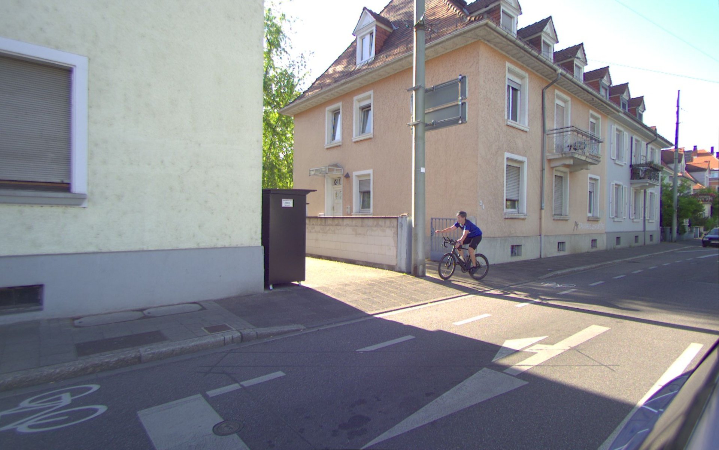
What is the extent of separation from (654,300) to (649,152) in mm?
23476

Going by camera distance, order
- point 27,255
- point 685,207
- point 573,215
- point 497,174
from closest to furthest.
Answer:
point 27,255 < point 497,174 < point 573,215 < point 685,207

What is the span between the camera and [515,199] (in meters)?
14.8

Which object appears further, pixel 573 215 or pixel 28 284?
pixel 573 215

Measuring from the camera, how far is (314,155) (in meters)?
19.4

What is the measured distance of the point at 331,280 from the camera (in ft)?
27.7

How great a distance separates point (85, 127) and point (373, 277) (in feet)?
20.2

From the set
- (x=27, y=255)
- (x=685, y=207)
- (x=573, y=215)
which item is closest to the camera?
(x=27, y=255)

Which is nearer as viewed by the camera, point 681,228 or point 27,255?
point 27,255

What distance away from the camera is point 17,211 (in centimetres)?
497

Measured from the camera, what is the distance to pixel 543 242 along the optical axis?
49.4 feet

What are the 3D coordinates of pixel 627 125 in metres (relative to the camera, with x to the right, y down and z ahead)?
(16.42, -5.52, 22.37)

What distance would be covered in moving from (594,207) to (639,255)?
11.6 feet

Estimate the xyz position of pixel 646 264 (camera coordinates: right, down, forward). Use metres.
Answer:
(10.88, 1.56, 13.84)

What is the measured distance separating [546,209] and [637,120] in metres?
12.8

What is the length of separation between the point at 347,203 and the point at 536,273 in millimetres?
8835

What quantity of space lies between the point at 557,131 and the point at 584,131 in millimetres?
996

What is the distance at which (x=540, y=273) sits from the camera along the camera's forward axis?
10897mm

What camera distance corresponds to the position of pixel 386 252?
10489 millimetres

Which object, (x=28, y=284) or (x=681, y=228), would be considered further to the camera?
(x=681, y=228)

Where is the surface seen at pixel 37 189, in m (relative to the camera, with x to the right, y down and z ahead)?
(-4.43, -0.42, 5.19)

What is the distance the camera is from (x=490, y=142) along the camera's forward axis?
12.5 m

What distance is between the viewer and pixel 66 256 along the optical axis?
5239 millimetres
